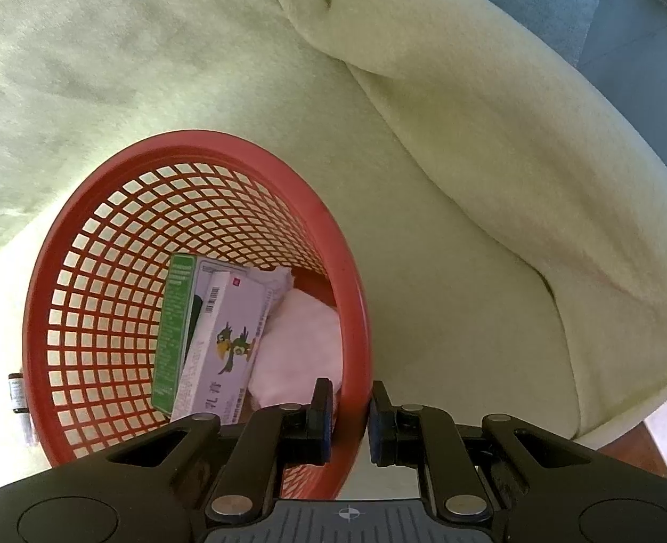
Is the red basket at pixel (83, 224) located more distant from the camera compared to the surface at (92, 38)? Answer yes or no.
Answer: no
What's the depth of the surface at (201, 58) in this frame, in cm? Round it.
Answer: 33 centimeters
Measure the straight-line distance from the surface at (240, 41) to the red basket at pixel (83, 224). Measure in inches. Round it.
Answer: 10 inches
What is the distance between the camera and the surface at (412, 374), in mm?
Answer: 280 millimeters
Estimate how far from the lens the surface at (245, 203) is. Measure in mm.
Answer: 198 millimeters
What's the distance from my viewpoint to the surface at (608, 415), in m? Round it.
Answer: 0.25 meters
